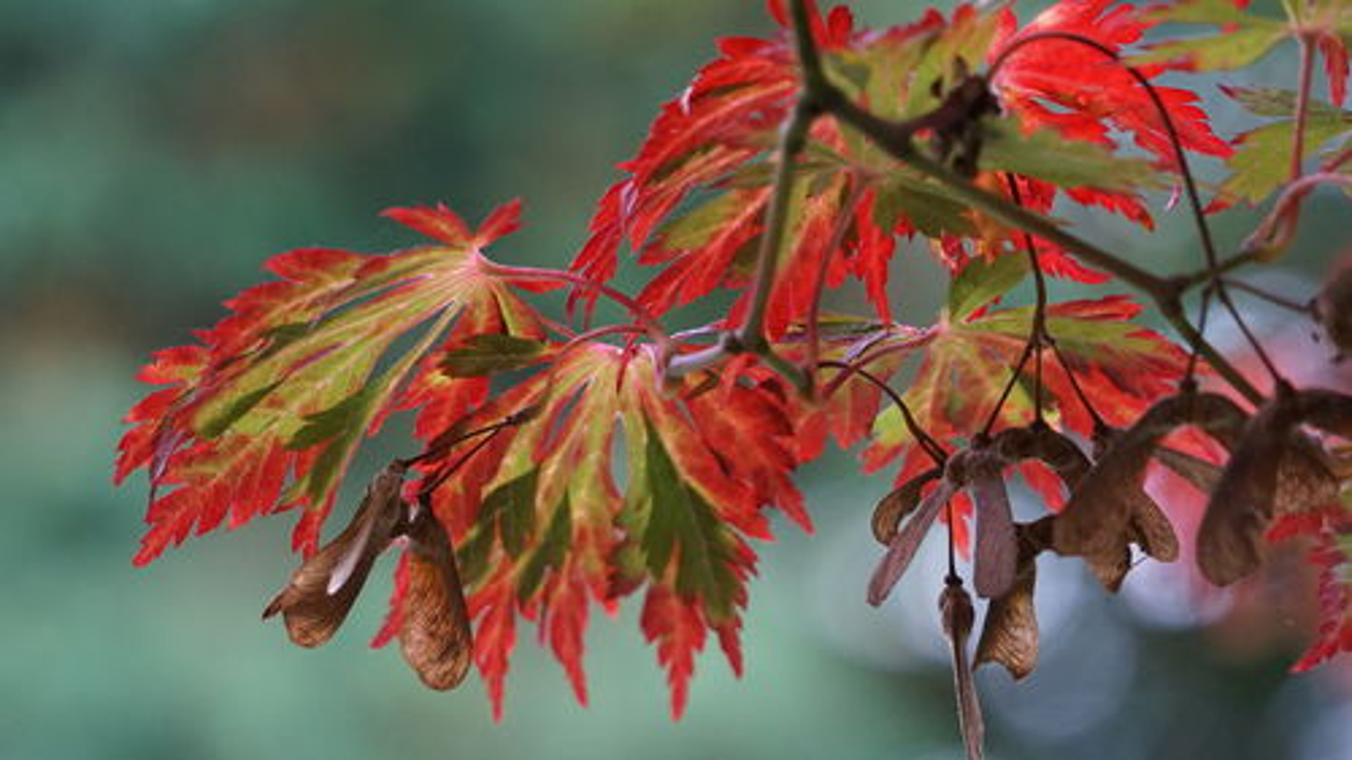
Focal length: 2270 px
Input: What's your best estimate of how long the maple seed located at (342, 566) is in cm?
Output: roughly 2.5 cm
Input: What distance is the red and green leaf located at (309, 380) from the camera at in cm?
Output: roughly 31.4 cm
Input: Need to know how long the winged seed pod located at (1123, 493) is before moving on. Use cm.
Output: roughly 2.2 cm
